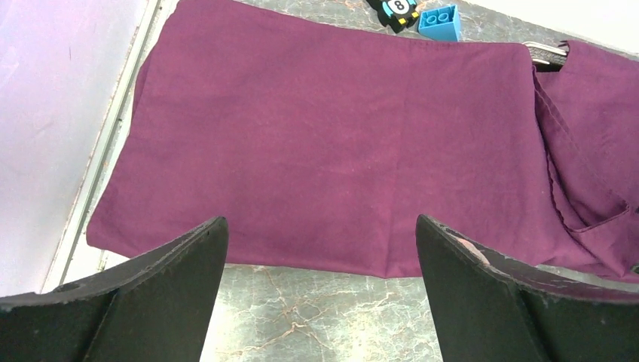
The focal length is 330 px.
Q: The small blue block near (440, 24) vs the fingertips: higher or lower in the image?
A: The small blue block near (440, 24) is higher in the image.
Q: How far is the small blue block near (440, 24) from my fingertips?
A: It measures 15.9 inches.
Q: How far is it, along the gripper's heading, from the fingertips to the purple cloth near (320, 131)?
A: Approx. 8.1 inches.
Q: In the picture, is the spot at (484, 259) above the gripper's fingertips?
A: No.
